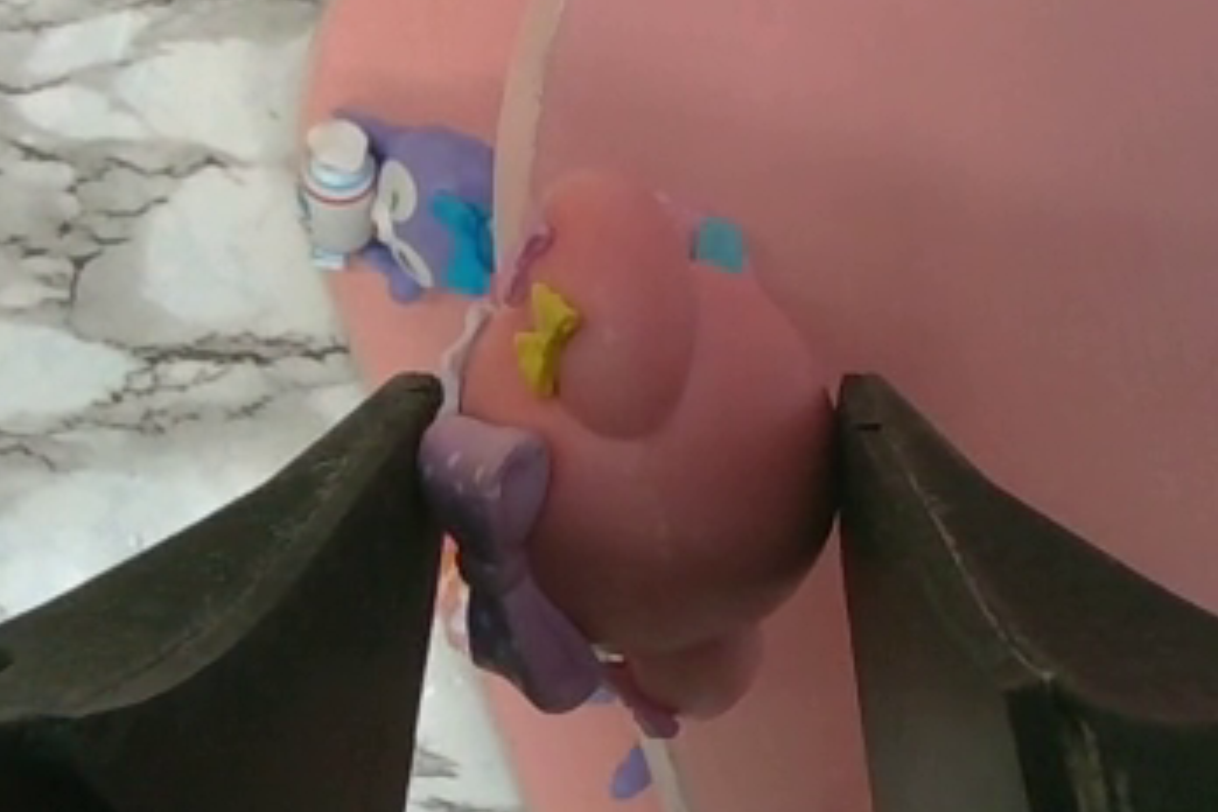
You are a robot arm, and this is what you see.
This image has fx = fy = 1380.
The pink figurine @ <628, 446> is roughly 4.4 centimetres across.
